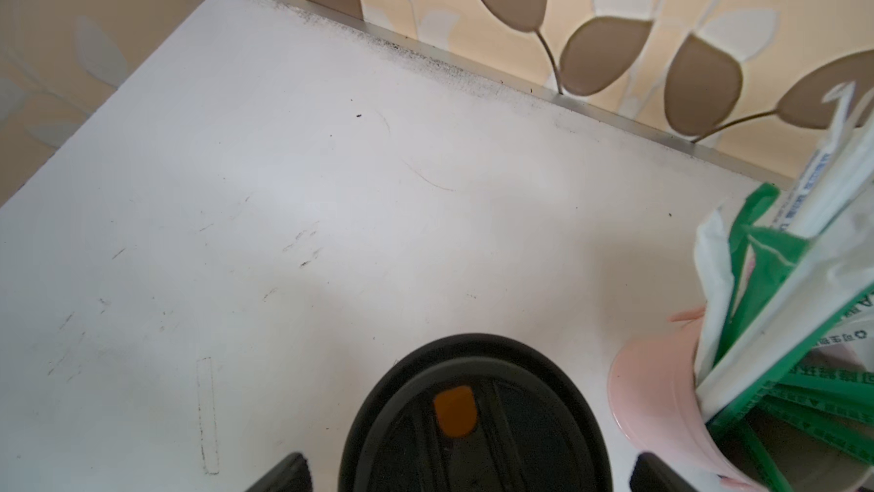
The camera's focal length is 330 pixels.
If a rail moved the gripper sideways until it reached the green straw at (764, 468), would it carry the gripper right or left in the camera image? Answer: Right
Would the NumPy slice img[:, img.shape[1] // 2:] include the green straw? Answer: Yes
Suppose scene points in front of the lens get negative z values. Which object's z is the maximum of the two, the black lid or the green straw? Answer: The black lid
